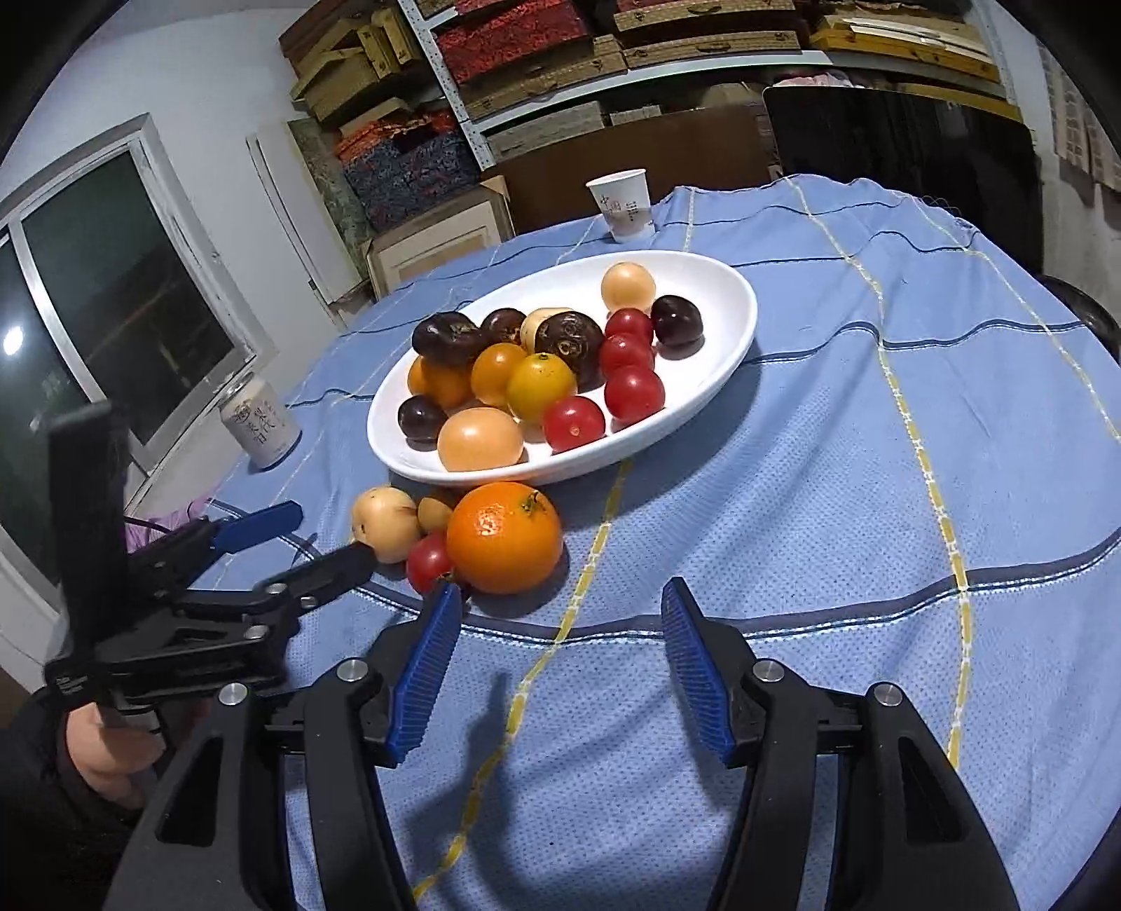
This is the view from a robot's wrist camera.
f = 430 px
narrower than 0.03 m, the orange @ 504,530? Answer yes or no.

No

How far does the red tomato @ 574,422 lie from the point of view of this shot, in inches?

7.4 in

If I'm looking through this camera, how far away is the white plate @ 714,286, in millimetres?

251 mm

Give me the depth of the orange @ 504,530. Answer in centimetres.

15.4 cm

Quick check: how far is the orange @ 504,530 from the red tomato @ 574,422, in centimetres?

6.1 cm

